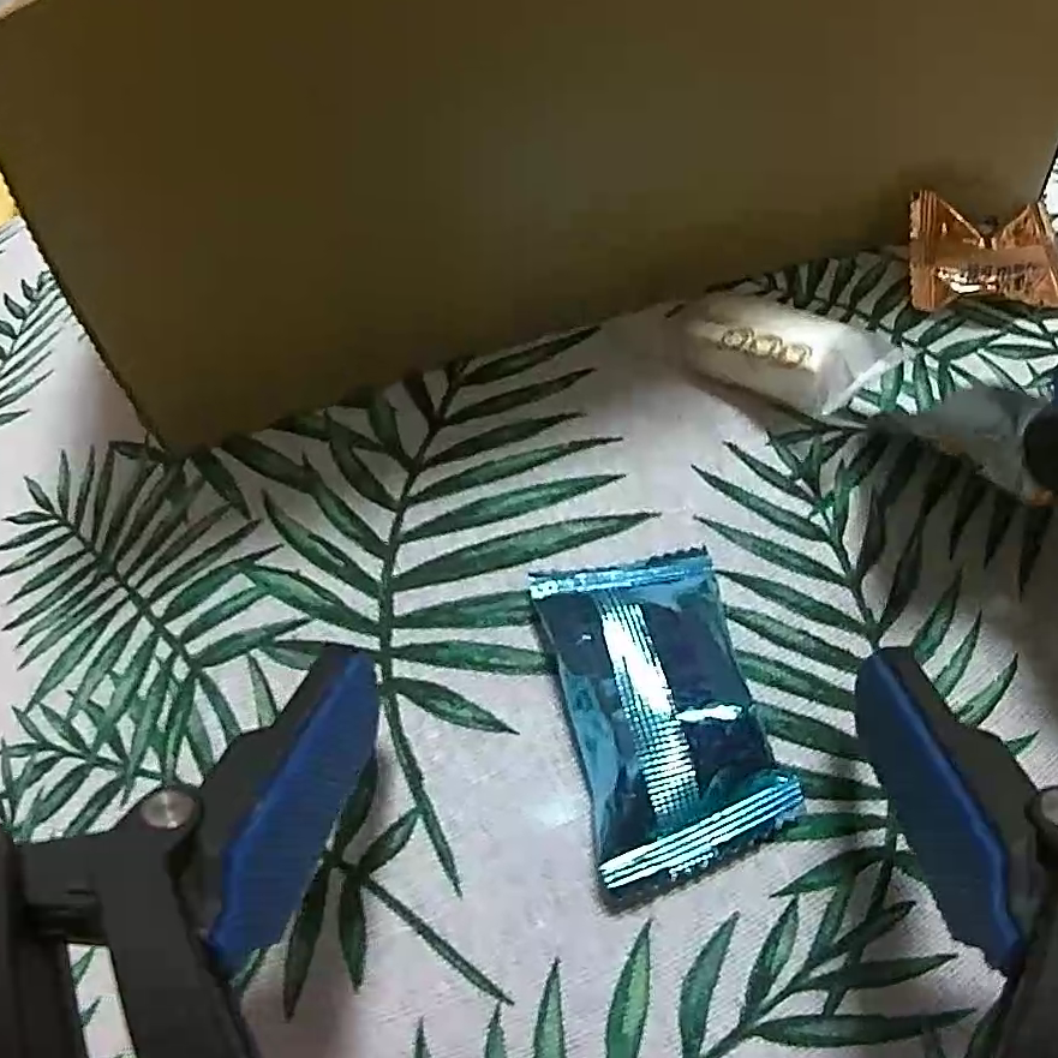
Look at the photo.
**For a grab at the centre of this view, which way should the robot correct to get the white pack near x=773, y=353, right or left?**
Right.

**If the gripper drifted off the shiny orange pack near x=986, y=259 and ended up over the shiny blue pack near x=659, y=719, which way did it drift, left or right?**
Left.

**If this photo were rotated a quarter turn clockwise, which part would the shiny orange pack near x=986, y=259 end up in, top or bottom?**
Bottom.

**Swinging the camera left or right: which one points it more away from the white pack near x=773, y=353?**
Left.

